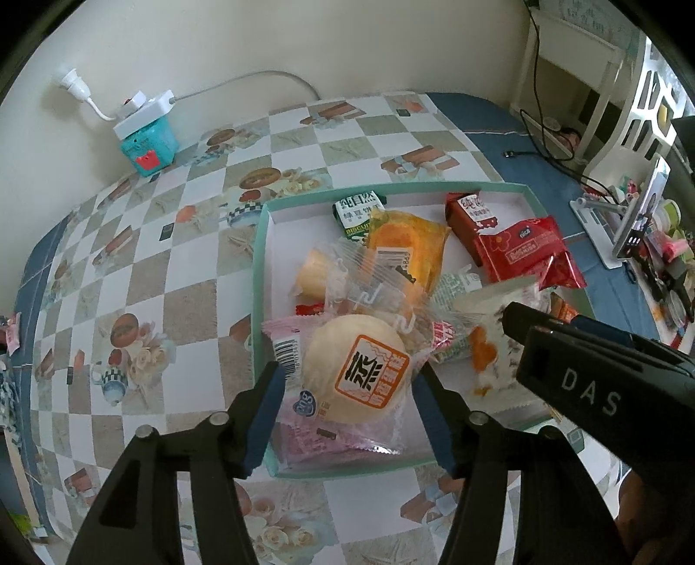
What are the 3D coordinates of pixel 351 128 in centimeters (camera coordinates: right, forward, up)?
(0.7, 33.2, 24.7)

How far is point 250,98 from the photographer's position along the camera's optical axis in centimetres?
34.4

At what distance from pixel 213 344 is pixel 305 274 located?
0.10 meters

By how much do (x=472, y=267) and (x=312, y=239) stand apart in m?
0.15

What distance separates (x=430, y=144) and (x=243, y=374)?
0.35 meters

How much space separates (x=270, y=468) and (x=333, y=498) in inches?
2.16

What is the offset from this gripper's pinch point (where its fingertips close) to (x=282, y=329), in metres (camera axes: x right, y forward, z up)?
(-0.044, 0.046, 0.014)

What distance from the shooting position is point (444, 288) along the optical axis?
7.28 inches

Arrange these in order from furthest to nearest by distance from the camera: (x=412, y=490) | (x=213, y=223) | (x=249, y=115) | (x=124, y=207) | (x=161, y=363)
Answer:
(x=249, y=115) → (x=124, y=207) → (x=213, y=223) → (x=161, y=363) → (x=412, y=490)

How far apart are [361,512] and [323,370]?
0.13m

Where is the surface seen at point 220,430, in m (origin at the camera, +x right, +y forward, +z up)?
(-0.039, 0.068, -0.040)

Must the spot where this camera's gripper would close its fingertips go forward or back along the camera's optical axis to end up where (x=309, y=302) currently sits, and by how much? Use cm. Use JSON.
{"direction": "forward", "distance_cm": 7.7}

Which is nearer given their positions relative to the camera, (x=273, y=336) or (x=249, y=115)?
(x=273, y=336)

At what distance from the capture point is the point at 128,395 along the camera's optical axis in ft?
0.61

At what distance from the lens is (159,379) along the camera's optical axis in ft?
0.64

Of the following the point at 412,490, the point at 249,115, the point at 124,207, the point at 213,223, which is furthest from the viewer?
the point at 249,115

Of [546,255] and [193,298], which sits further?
[193,298]

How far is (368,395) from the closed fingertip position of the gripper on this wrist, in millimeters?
25

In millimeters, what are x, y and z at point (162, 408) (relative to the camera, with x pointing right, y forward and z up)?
(-165, 183, -98)

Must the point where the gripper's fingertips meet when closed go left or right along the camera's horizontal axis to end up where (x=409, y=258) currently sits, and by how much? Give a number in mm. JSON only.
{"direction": "right", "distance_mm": 39}

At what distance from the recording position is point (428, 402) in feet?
0.31

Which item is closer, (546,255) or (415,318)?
(415,318)

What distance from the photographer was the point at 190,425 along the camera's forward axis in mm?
177

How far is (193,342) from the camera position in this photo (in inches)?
8.21

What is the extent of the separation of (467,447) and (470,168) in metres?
0.33

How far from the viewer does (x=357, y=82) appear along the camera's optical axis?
1.214 feet

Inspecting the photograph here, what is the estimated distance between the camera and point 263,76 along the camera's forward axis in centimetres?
31.5
